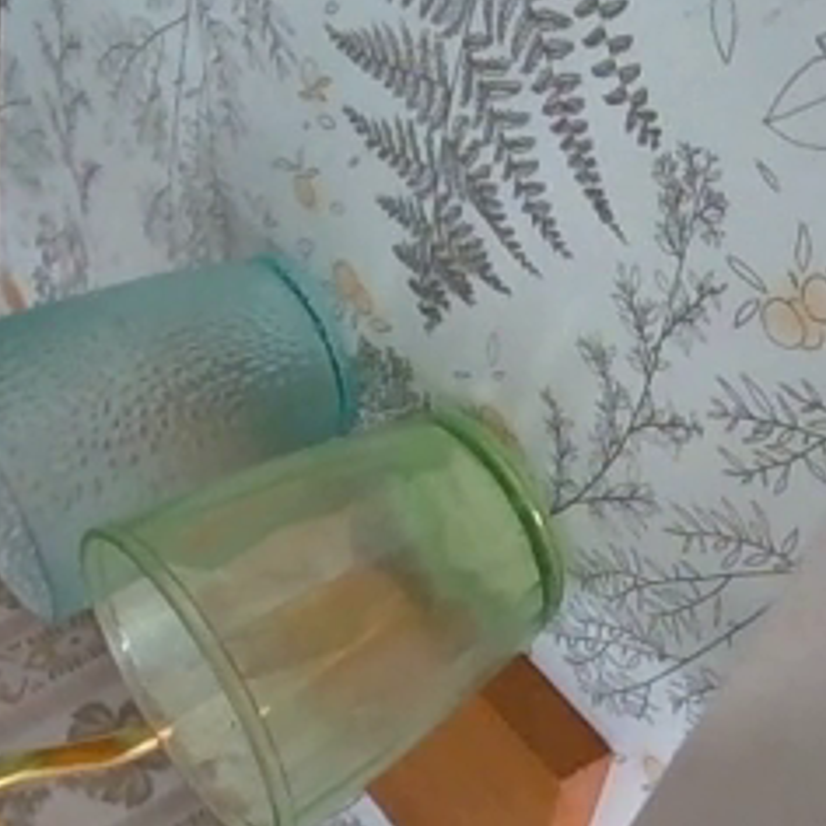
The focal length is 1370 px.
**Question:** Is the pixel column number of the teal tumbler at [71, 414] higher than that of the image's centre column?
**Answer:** no

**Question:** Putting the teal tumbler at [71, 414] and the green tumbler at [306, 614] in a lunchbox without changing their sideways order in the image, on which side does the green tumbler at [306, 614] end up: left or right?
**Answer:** right

